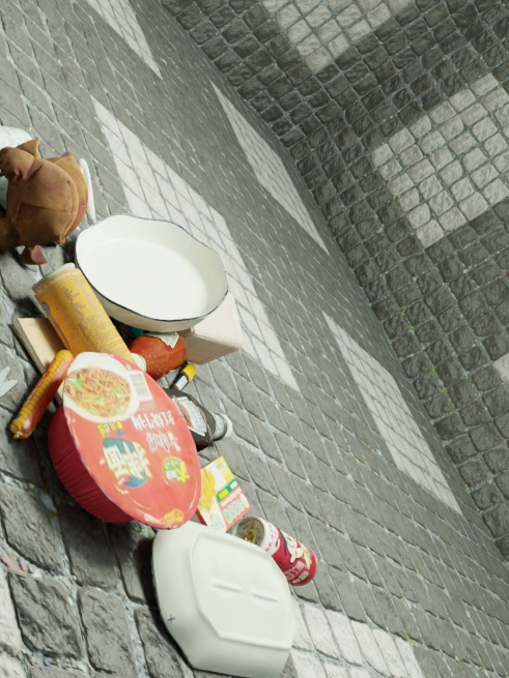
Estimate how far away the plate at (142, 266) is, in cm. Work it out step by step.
Edges: (77, 265), (224, 266)
True size ≈ 19.1 cm
Size in pixels = sqrt((224 - 77)^2 + (266 - 265)^2) = 147 px
Focal length ≈ 950 px
Distance from the camera = focal length * true size / size in pixels = 950 * 19.1 / 147 = 123.4 cm
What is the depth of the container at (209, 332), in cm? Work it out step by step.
Edges: (184, 341), (240, 319)
True size ≈ 8.4 cm
Size in pixels = sqrt((240 - 184)^2 + (341 - 319)^2) = 60 px
Distance from the camera = focal length * true size / size in pixels = 950 * 8.4 / 60 = 133.0 cm
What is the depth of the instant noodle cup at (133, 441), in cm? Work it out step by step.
Edges: (121, 357), (121, 523)
True size ≈ 16.5 cm
Size in pixels = 523 - 357 = 166 px
Distance from the camera = focal length * true size / size in pixels = 950 * 16.5 / 166 = 94.4 cm
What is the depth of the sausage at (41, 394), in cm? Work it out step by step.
Edges: (69, 351), (14, 438)
True size ≈ 10.2 cm
Size in pixels = sqrt((69 - 14)^2 + (438 - 351)^2) = 103 px
Distance from the camera = focal length * true size / size in pixels = 950 * 10.2 / 103 = 94.1 cm
